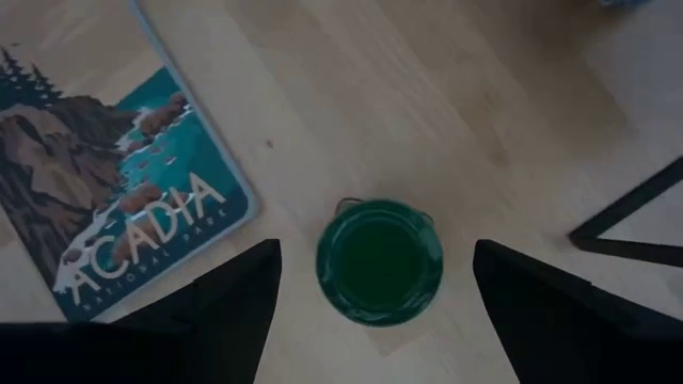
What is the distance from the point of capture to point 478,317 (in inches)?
8.67

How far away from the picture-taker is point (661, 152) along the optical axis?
0.22 metres

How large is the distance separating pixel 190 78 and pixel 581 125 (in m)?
0.26

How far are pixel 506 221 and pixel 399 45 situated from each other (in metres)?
0.14

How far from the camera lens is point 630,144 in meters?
0.22

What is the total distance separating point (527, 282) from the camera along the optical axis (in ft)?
0.26

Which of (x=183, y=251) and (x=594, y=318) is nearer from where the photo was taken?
(x=594, y=318)

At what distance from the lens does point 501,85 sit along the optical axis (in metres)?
0.23

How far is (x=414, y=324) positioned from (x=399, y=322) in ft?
0.35

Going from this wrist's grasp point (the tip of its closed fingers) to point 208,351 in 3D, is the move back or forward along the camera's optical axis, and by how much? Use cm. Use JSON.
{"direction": "back", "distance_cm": 4.7}

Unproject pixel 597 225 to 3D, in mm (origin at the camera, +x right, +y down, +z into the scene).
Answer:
(159, 20, 217)

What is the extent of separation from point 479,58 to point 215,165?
18.6 cm

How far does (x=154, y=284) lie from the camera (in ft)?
0.75

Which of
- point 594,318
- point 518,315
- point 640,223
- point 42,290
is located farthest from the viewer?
point 42,290

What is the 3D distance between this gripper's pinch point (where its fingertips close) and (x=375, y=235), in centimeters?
1.4

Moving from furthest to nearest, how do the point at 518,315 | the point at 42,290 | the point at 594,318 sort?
1. the point at 42,290
2. the point at 518,315
3. the point at 594,318

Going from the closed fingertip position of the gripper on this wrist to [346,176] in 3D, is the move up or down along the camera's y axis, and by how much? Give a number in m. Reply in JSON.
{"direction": "up", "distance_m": 0.030}

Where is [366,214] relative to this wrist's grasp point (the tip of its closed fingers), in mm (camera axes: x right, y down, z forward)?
(-3, -11, 15)

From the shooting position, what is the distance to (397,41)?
233 mm

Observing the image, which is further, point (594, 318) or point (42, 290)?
point (42, 290)

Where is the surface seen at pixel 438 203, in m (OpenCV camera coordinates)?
(0.061, 0.006, 0.226)

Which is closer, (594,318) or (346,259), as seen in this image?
(594,318)

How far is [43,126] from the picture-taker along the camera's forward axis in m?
0.24

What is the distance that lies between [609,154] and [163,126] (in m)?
0.29

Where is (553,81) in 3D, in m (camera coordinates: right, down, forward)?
(0.136, -0.073, 0.225)

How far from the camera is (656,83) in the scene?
22.1 cm

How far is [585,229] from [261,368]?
225 millimetres
